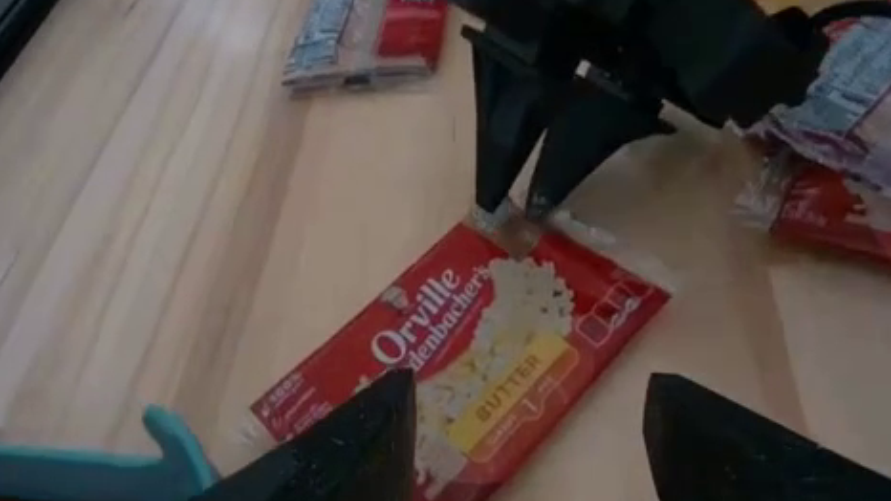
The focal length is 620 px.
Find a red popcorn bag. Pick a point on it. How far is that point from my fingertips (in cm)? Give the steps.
Where the fingertips would meet: pixel (539, 402), depth ≈ 11.0 cm
Red popcorn bag: pixel (369, 41), depth ≈ 40.7 cm
Ahead = object depth - fingertip depth = 40.7 - 11.0 = 29.7 cm
Right of the fingertips ≈ -8.4 cm
Down from the fingertips ≈ -18.6 cm
Straight-line distance = √(ahead² + right² + down²) = √(29.7² + (-8.4)² + (-18.6)²) = 36.0 cm
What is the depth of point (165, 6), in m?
0.502
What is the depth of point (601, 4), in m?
0.229
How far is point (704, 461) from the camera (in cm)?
8.3
